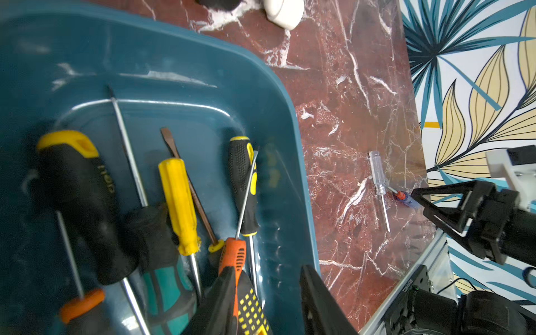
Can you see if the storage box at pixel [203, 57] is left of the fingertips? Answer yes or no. Yes
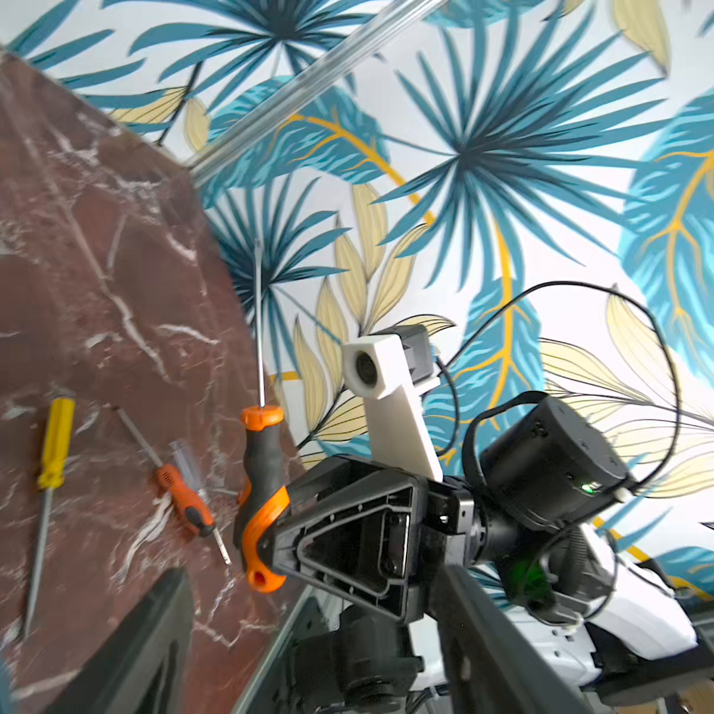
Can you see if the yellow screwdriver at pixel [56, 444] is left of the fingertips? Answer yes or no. Yes
